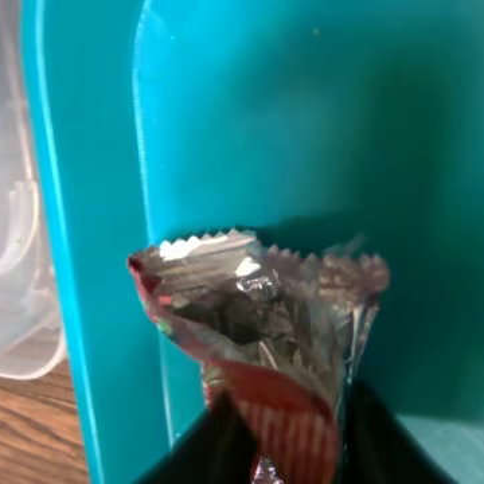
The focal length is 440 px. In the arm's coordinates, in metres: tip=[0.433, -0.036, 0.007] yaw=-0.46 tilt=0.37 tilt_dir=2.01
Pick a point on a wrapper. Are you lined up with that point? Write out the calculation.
Wrapper: at (265, 311)
Where the gripper would land: (296, 398)
Error right in the image ≈ -0.004 m
Error up in the image ≈ 0.022 m
Image right, in the arm's axes = (cos(yaw), sin(yaw)) = (cos(-0.46), sin(-0.46)) = (0.896, -0.444)
Image up, in the arm's axes = (-sin(yaw), cos(yaw)) = (0.444, 0.896)
Move = error right · image right + error up · image up = -0.004 · (0.896, -0.444) + 0.022 · (0.444, 0.896) = (0.006, 0.021) m
Target = tip + move = (0.433, -0.036) + (0.006, 0.021) = (0.439, -0.015) m
Distance to move = √(0.006² + 0.021²) = 0.022 m
Lined up (within 0.02 m)? 0.022 ≥ 0.02, so no
